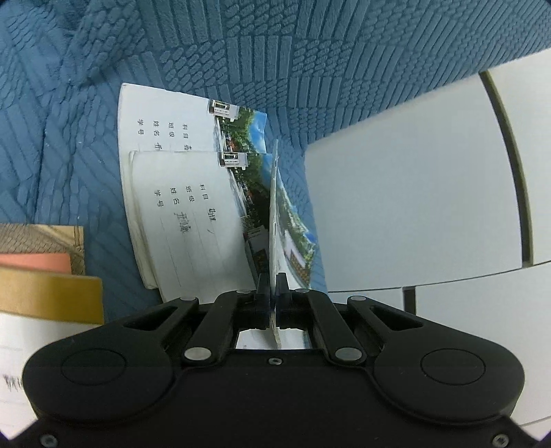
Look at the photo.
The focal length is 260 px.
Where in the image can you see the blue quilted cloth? (310, 52)
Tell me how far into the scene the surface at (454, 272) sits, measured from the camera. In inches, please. 14.6 inches
